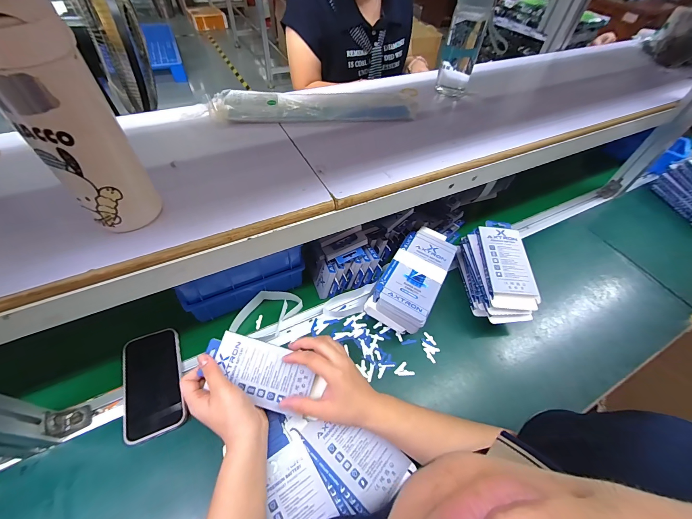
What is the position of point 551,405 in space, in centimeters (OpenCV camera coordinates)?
(31.0, 22.0, 44.5)

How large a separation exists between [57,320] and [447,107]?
0.652 meters

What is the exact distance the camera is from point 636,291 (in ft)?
1.908

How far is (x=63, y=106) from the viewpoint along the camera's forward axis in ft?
0.698

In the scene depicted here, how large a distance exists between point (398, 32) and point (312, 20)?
28.2 centimetres

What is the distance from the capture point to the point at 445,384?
0.464 meters

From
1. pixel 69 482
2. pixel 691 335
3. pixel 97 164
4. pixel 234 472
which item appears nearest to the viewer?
pixel 97 164

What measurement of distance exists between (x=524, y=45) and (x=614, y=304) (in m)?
0.810

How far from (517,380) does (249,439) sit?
40.3 centimetres

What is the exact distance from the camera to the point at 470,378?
470 millimetres

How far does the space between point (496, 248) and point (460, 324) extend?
14.9cm

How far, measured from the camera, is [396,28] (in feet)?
2.942

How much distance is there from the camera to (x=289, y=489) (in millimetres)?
365

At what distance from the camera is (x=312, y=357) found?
380 millimetres

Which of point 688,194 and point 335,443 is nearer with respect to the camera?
point 335,443

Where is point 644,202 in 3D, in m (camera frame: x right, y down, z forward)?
(0.757, -0.144, 0.750)

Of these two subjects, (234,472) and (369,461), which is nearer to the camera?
(234,472)

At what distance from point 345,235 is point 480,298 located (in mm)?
261

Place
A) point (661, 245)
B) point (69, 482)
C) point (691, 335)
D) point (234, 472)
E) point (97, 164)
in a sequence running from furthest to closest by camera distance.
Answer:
point (691, 335), point (661, 245), point (69, 482), point (234, 472), point (97, 164)

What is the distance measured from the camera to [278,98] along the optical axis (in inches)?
18.71

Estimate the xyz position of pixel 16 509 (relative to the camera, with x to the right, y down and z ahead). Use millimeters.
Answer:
(-378, 287, 339)

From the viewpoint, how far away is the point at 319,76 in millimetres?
887

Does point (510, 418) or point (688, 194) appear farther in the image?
point (688, 194)
